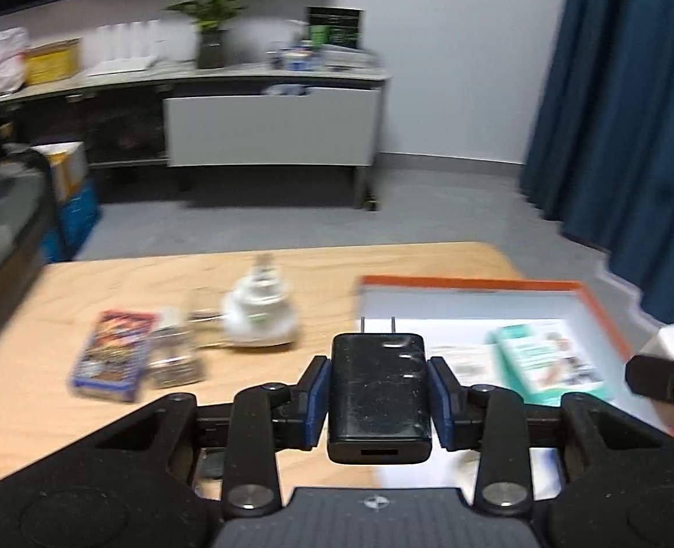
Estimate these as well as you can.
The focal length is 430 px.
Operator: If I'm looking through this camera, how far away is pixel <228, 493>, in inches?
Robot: 2.5 in.
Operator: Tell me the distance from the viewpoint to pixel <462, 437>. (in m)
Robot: 0.098 m.
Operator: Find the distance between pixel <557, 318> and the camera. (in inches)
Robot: 16.3 in.
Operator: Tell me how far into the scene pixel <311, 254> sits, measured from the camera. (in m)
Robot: 0.500 m.
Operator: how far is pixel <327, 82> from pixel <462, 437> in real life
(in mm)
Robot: 1246 mm.
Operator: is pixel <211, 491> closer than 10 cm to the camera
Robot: No.
